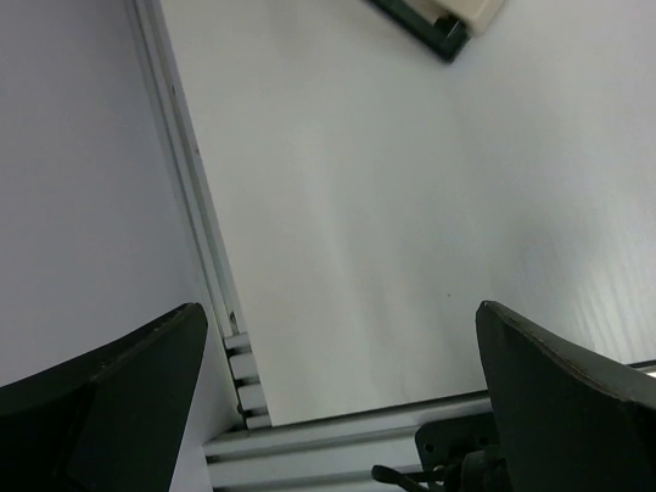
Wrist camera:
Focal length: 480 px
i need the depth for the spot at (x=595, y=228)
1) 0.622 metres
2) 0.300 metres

2

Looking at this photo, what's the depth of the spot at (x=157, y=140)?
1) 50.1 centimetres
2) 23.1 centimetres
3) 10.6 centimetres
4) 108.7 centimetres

1

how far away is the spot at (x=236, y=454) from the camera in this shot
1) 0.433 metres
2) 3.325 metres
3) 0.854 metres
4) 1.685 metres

1

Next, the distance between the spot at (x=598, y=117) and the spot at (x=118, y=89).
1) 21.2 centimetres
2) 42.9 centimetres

2

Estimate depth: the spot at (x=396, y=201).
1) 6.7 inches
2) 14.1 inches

2

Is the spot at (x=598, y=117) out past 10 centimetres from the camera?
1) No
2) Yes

2

